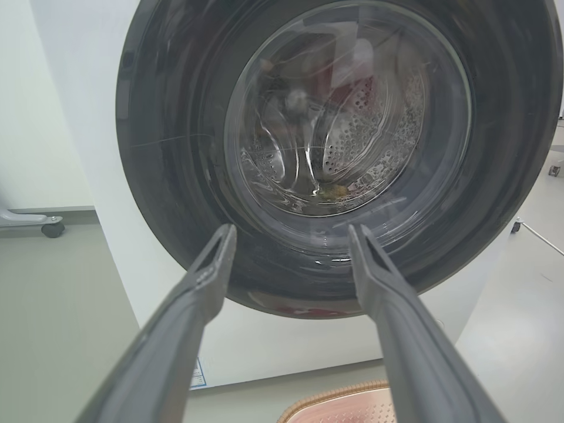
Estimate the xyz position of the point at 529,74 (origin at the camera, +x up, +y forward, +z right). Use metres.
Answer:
(0.153, 0.307, 0.274)

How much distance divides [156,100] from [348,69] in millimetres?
219

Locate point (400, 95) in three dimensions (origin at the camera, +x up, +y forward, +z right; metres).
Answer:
(0.149, 0.369, 0.152)

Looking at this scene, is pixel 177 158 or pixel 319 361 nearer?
pixel 177 158

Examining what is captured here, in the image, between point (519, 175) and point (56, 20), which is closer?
point (56, 20)

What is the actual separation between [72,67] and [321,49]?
255mm

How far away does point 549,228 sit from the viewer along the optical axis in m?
1.19

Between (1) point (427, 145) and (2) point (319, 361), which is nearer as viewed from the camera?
(1) point (427, 145)

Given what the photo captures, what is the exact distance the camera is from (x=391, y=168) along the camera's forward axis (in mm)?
415

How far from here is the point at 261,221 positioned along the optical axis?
0.39 metres

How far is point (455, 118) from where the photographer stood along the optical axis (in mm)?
361

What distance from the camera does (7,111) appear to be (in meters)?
0.77

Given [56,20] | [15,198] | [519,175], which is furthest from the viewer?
[15,198]

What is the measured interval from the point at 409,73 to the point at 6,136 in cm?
102.9

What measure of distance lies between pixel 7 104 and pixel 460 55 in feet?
3.39

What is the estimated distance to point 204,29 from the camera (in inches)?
10.31

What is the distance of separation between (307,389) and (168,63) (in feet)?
1.96

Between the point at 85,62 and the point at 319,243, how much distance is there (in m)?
0.34

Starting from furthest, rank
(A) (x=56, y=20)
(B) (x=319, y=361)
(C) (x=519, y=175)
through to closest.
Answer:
(B) (x=319, y=361) > (C) (x=519, y=175) > (A) (x=56, y=20)

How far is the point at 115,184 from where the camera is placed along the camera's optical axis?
355 millimetres

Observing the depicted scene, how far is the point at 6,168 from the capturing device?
0.85m

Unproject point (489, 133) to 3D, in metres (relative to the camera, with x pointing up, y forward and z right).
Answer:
(0.097, 0.348, 0.257)

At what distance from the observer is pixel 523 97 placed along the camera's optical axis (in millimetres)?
320
